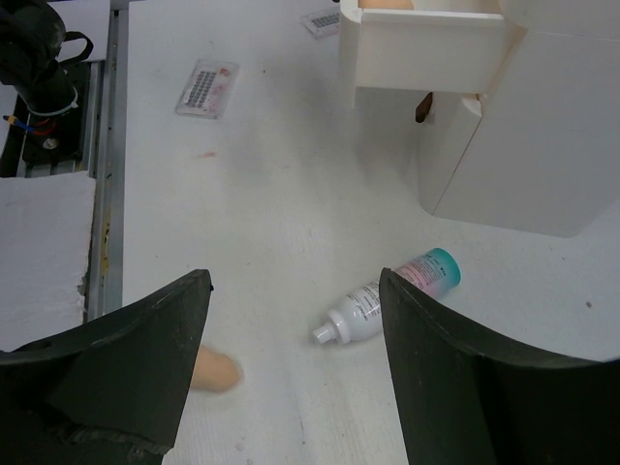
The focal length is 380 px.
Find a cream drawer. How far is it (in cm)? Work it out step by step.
Pixel: (449, 46)
Opposite edges: (340, 51), (508, 51)
Size in pixels = 508 - 340 = 168 px
True size ~ 12.8 cm
Distance from the camera = focal length * true size / size in pixels = 380 * 12.8 / 168 = 29.0 cm
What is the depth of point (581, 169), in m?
0.352
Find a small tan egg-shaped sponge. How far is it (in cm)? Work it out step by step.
Pixel: (216, 372)
Opposite edges: (213, 391), (221, 354)
Size in pixels = sqrt((221 - 213)**2 + (391 - 354)**2) = 38 px
True size ~ 3.2 cm
Distance from the camera = focal length * true size / size in pixels = 380 * 3.2 / 38 = 32.0 cm
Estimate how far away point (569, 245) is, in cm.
43.9
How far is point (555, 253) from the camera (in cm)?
43.3
